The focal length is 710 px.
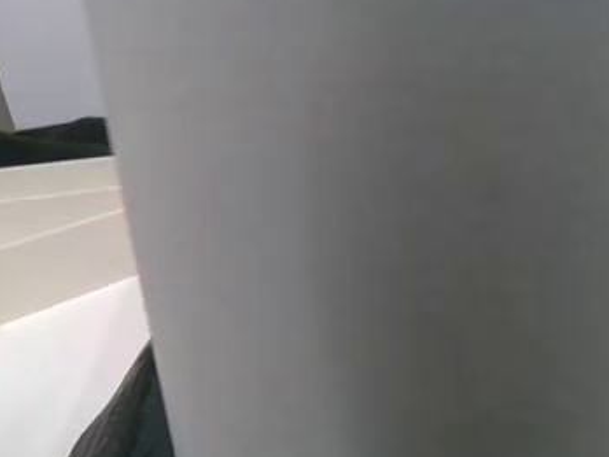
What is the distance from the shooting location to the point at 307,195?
53 mm

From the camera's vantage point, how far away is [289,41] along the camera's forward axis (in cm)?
4.9

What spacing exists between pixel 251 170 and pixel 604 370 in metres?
0.032

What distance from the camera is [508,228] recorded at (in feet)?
0.171

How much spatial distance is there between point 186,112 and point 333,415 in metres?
0.027

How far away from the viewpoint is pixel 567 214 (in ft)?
0.169

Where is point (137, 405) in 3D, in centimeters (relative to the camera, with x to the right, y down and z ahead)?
(-1.6, 1.7, 7.1)

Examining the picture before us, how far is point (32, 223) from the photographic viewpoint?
345 millimetres

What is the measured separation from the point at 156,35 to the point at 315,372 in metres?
0.029

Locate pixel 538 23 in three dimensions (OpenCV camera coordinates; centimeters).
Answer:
(1.6, -1.4, 4.7)

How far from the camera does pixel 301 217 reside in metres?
0.054

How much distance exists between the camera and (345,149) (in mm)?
51

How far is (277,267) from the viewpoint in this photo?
5.6cm

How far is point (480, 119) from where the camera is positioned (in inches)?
1.94

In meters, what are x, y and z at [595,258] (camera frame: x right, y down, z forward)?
(0.022, 0.002, 0.053)

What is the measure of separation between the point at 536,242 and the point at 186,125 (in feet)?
0.090
